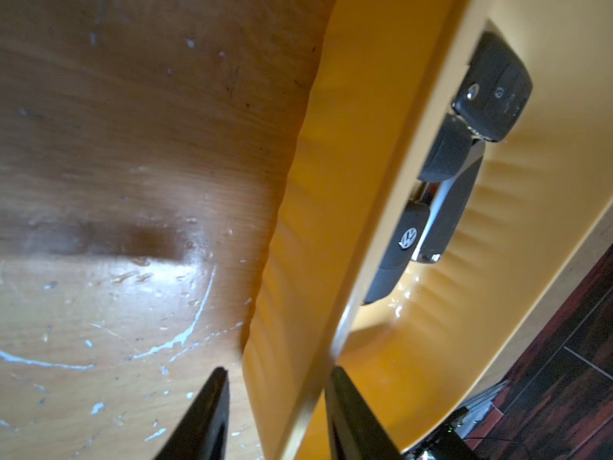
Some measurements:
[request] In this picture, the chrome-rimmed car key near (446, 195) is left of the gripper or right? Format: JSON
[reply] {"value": "right"}
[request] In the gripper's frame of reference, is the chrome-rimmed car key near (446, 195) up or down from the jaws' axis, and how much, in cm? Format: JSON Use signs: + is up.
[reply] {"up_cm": 3.8}
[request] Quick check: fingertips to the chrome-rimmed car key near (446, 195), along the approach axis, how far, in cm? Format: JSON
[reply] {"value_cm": 8.1}
